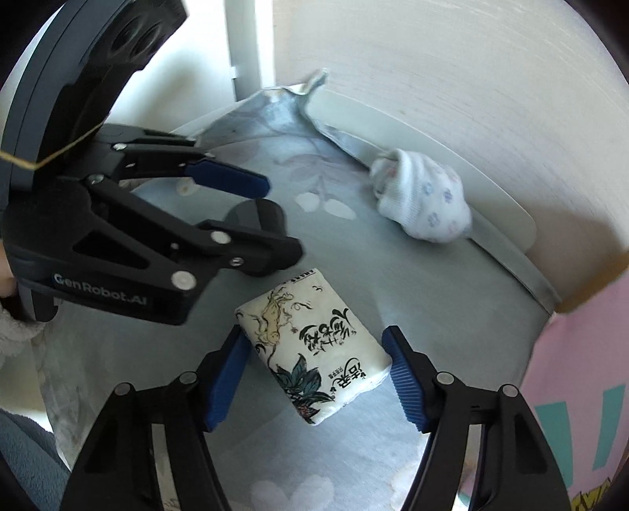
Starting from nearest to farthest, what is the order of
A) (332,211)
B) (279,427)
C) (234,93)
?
(279,427)
(332,211)
(234,93)

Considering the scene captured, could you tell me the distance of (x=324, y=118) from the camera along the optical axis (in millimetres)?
196

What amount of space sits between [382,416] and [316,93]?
10.14 inches

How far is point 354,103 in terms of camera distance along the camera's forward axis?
0.574 feet

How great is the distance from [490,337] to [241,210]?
0.163 meters

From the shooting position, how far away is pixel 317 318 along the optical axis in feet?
0.311

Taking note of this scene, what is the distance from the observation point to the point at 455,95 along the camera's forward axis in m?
0.111

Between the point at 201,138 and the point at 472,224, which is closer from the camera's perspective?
the point at 472,224

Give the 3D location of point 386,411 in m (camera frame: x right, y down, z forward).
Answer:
(0.035, 0.069, 0.096)

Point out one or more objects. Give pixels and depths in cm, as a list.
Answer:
- jar (260, 218): 11.5 cm
- white tissue pack (313, 346): 8.9 cm

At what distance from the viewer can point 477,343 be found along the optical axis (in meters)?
0.112

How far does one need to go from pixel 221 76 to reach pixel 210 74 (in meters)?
0.013

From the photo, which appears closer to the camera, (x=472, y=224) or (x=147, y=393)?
(x=147, y=393)

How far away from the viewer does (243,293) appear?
0.408 feet

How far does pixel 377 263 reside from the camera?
137mm

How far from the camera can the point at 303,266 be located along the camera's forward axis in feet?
0.439

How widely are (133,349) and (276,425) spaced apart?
0.090 metres

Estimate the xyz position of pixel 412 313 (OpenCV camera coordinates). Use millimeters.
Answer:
(54, 25, 122)
